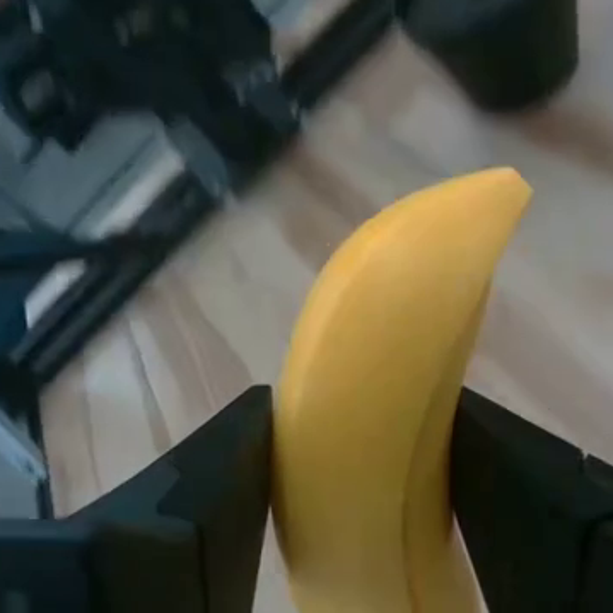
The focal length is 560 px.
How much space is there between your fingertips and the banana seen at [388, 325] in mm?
Roughly 29 mm.

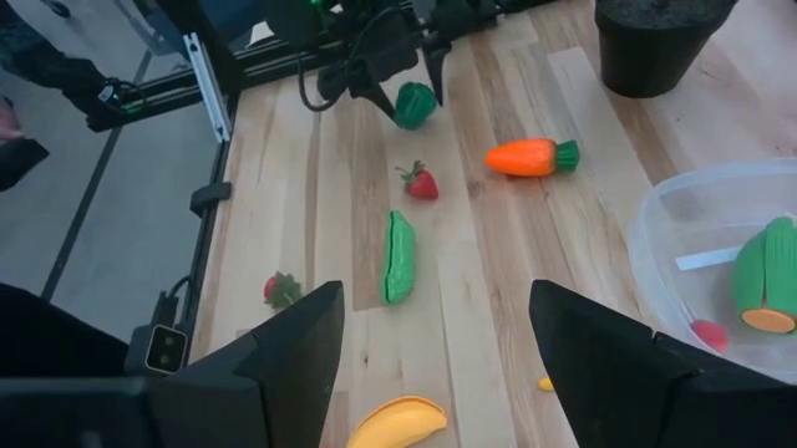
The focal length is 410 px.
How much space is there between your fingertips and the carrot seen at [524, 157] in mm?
Roughly 333 mm.

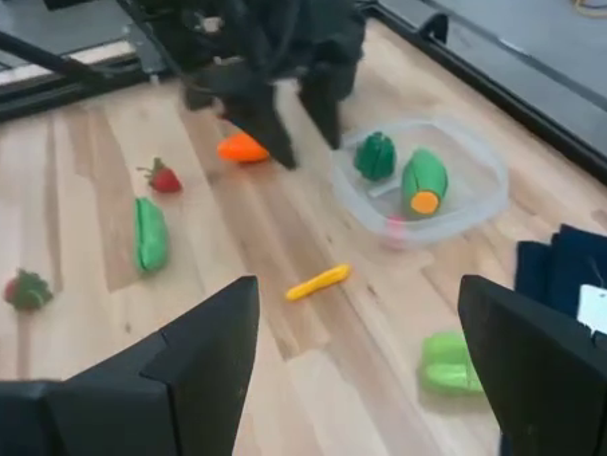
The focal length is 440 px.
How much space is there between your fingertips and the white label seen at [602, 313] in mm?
Roughly 363 mm.

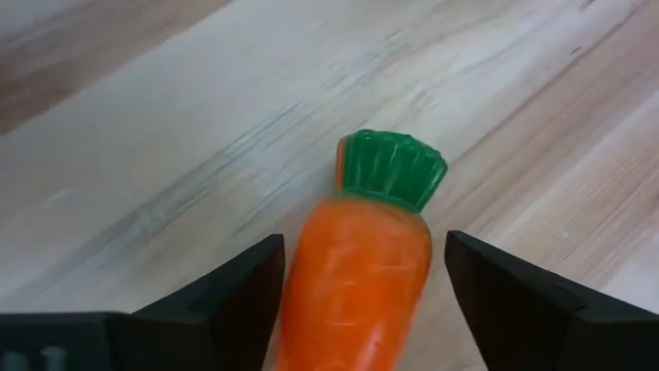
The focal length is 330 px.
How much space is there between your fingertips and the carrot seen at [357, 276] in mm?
Roughly 26 mm.

